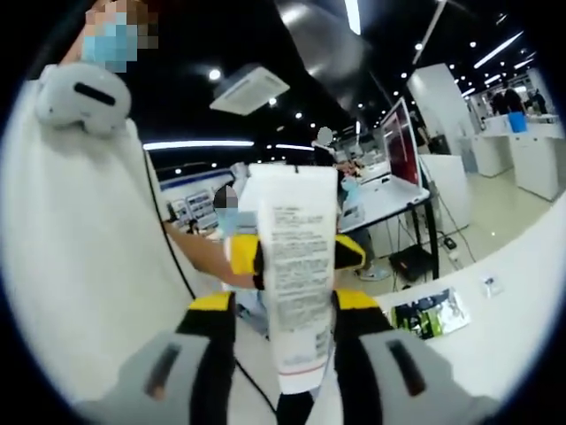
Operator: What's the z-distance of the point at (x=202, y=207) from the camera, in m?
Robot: 4.496
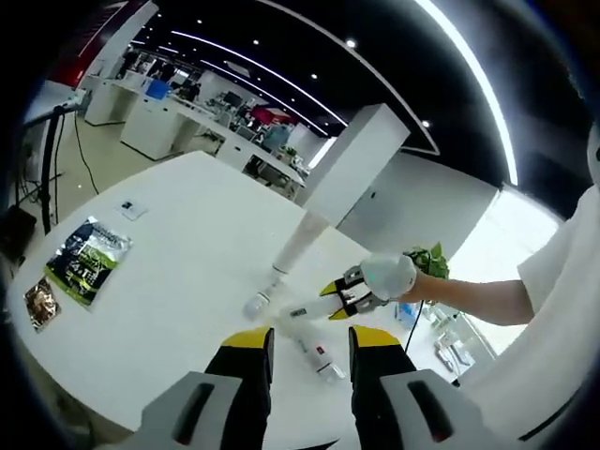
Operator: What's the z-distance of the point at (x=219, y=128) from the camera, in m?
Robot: 2.201
